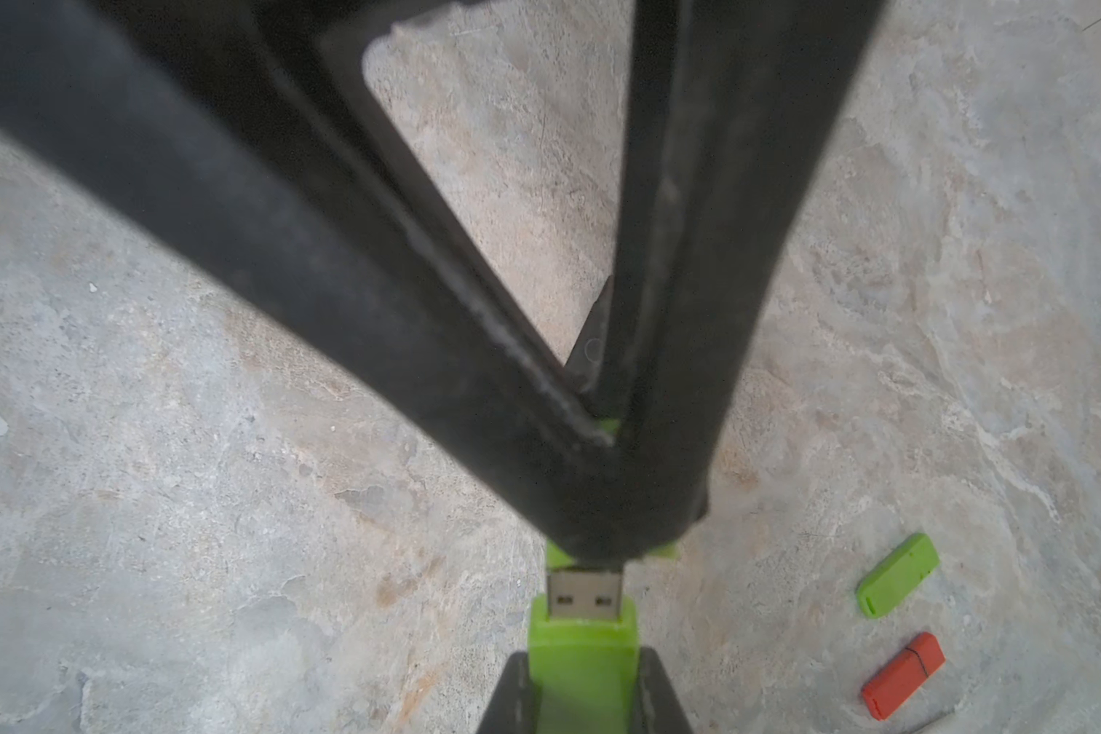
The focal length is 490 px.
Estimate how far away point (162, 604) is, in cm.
18.7
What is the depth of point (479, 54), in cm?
24.1
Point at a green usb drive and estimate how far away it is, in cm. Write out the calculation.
Location: (912, 561)
Opposite edges: (861, 609), (932, 543)
Apparent span = sqrt((932 - 861)**2 + (609 - 543)**2) = 97 px
True span ~ 5.8 cm
Distance from the camera = focal length * true span / apparent span = 490 * 5.8 / 97 = 29.3 cm
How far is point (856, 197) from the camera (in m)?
0.302
